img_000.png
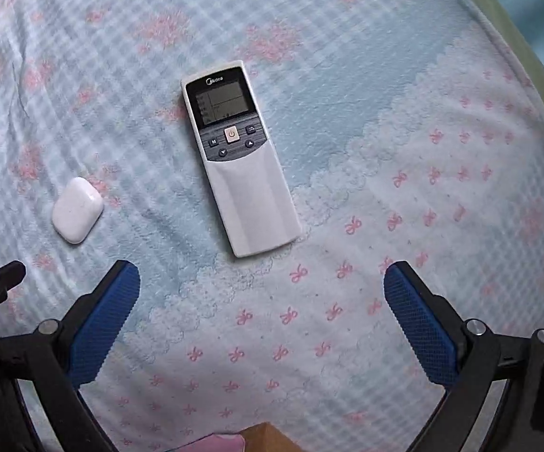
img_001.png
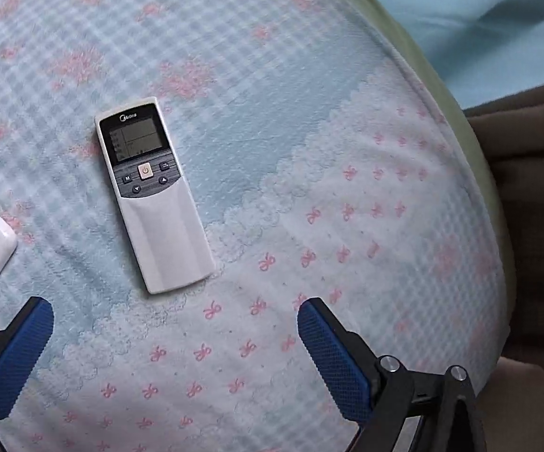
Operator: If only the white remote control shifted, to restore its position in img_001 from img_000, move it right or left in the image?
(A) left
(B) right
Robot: A
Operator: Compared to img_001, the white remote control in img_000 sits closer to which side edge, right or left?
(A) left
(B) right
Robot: B
